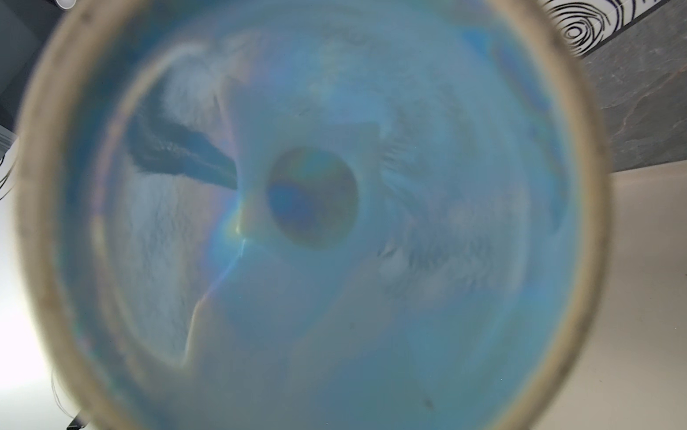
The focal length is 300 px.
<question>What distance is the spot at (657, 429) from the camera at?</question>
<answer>225 millimeters, roughly.</answer>
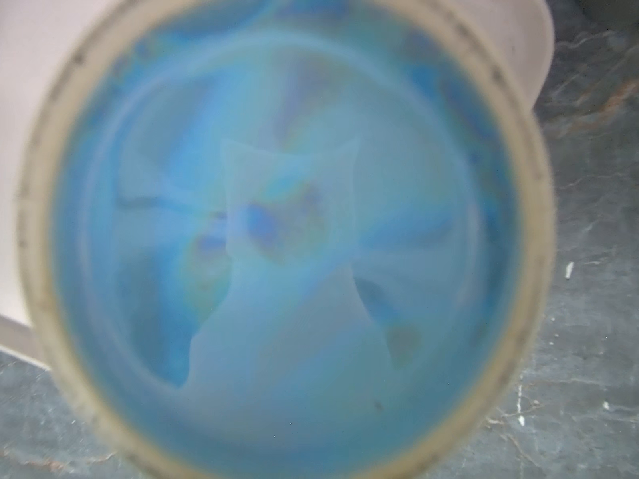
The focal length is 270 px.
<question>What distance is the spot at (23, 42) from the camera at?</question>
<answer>131 millimeters, roughly.</answer>
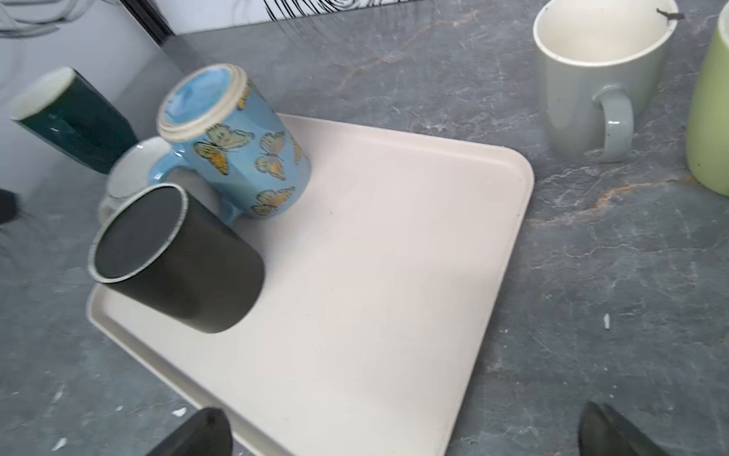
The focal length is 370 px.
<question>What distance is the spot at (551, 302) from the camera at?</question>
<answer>239 millimeters, roughly.</answer>
